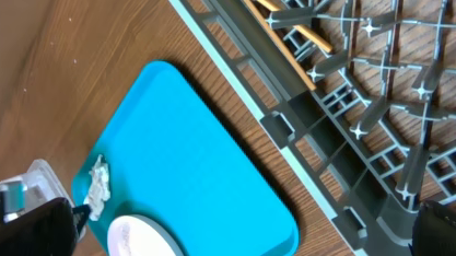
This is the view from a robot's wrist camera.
Counting only the direction the gripper points, the teal tray @ (186, 178) is ahead of the jaw tips by 33.7 cm.
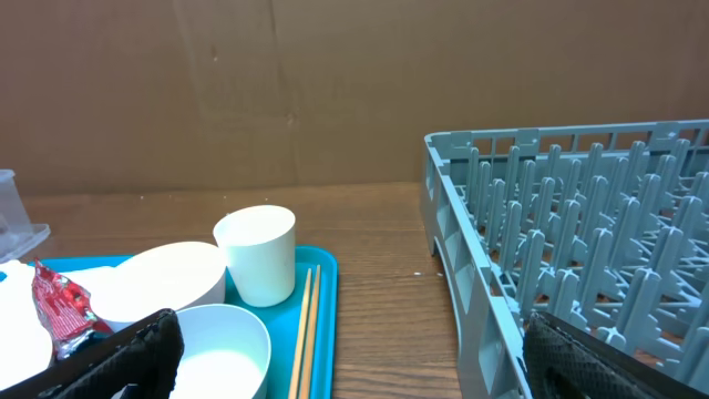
Counting only the direction the gripper points, the teal tray @ (279, 316) is ahead of the jaw tips by 20.1 cm.
